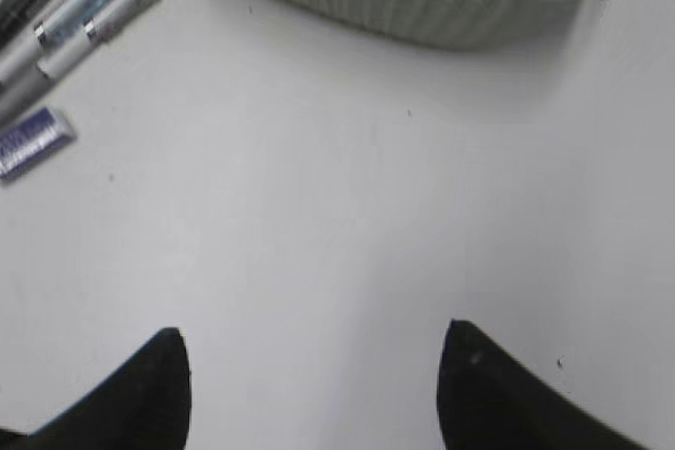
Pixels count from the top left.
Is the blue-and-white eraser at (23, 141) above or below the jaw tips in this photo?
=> above
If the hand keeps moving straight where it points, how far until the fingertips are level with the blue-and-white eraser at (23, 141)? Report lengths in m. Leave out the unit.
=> 0.19
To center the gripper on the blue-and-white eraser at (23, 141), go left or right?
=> left
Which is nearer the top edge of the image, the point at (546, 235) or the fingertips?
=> the point at (546, 235)
